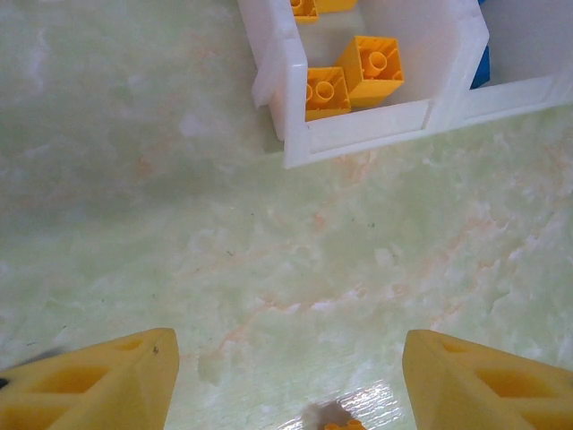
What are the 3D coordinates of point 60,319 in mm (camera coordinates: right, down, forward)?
(-129, 60, 199)

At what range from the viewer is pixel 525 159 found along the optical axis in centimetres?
31.2

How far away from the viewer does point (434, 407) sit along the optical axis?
0.076 meters

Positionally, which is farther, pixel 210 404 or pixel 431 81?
pixel 431 81

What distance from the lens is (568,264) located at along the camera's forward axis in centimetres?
30.8

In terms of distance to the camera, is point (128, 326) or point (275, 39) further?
point (128, 326)

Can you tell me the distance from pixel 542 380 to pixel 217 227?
191mm

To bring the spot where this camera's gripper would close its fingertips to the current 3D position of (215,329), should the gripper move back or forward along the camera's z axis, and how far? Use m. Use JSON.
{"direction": "forward", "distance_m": 0.126}

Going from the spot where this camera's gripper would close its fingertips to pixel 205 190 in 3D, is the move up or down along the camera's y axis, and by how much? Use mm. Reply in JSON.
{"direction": "up", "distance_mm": 46}

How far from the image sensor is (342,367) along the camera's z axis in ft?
0.786

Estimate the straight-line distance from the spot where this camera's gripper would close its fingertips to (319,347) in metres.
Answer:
0.155

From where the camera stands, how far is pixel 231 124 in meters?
0.242

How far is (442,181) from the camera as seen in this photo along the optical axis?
0.284 m

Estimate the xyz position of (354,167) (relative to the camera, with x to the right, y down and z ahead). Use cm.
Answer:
(5.1, -3.5, 26.4)

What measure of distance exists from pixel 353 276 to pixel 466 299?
99 millimetres

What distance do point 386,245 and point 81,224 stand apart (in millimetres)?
205

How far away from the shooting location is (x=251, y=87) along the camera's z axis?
0.250 metres

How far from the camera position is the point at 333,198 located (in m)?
0.256

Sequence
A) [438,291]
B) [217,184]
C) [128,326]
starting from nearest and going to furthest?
[128,326] → [217,184] → [438,291]

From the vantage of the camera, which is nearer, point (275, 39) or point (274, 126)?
point (275, 39)

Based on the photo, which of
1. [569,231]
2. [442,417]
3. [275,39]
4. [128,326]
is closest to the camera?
[442,417]

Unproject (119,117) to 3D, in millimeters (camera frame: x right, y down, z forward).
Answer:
(-107, -62, 223)

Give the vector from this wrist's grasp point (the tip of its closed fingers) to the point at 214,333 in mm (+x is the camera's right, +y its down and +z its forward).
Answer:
(-46, 45, 125)

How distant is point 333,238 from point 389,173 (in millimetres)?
70

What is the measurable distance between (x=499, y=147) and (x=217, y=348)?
0.930 feet

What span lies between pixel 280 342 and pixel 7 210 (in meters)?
0.181

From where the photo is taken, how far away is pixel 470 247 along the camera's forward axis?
0.282 metres
